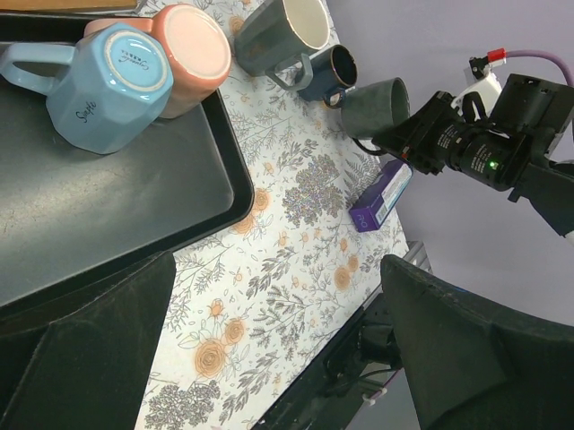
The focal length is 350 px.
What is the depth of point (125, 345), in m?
0.104
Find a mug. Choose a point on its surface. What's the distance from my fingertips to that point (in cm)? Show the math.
Where the fingertips would meet: at (276, 260), depth ≈ 14.9 cm
Mug: at (377, 107), depth ≈ 52.4 cm
Forward = object depth - fingertip depth = 52.4 - 14.9 = 37.5 cm
Right of the fingertips ≈ 14.6 cm
Down from the fingertips ≈ -18.4 cm
Total distance = sqrt(forward^2 + right^2 + down^2) = sqrt(37.5^2 + 14.6^2 + (-18.4)^2) = 44.2 cm
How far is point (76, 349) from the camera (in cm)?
7.9
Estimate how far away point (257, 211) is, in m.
0.471
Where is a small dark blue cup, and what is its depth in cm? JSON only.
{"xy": [331, 71], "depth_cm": 49.6}
